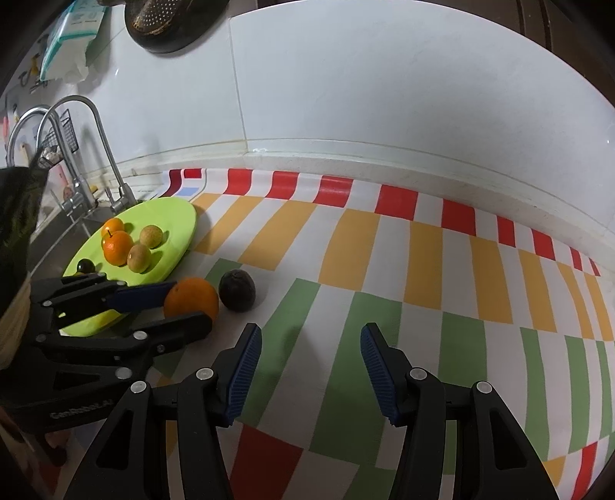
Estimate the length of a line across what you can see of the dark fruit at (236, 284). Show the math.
Actual size ≈ 3.0 cm
Opposite edges: (236, 269), (236, 312)
Apparent size = 312 - 269 = 43 px
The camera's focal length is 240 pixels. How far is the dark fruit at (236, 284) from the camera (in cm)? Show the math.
Distance from the camera = focal length × actual size / apparent size = 240 × 3.0 / 43 = 16.7 cm
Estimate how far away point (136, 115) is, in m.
0.287
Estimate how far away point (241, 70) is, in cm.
21.1
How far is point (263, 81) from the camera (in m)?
0.218
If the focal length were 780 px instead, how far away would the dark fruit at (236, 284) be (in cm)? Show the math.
Distance from the camera = focal length × actual size / apparent size = 780 × 3.0 / 43 = 54.4 cm
